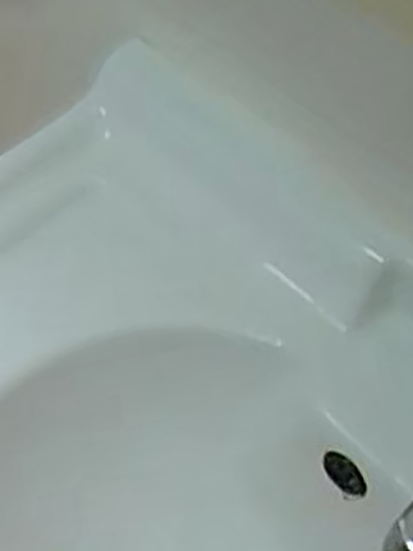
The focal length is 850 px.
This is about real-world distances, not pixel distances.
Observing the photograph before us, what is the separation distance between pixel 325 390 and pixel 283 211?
0.397ft

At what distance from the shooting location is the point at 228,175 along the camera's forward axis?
0.606m

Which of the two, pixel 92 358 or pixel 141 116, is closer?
pixel 92 358

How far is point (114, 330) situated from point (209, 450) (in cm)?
10.0

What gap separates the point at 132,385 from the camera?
22.69 inches

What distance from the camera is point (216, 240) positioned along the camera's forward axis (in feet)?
1.990

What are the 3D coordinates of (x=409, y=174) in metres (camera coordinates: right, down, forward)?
(0.129, -0.065, 0.548)

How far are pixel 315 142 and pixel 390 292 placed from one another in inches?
4.34

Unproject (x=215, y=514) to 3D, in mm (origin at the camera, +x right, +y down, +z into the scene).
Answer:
(5, 154, 579)

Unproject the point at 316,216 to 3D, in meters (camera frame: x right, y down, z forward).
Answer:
(0.074, -0.040, 0.577)

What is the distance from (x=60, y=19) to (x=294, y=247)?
0.856 m

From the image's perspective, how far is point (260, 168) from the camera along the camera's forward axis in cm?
59.7

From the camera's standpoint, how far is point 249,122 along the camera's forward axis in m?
0.601

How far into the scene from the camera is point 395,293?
559mm

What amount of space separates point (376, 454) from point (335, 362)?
62 mm

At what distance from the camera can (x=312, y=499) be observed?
581 mm

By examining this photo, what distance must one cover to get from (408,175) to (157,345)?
0.199m

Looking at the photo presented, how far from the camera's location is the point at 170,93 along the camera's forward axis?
2.071 ft

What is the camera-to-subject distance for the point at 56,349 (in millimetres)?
573

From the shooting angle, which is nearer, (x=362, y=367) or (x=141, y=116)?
(x=362, y=367)

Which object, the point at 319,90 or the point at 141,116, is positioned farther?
the point at 141,116
